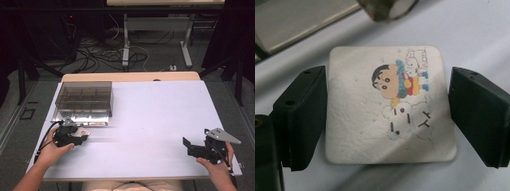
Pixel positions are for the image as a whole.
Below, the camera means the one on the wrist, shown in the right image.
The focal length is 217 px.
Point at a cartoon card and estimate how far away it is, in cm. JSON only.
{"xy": [389, 106], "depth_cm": 10.1}
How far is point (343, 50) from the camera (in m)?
0.10
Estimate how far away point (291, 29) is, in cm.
12.1
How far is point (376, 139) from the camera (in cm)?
9.8
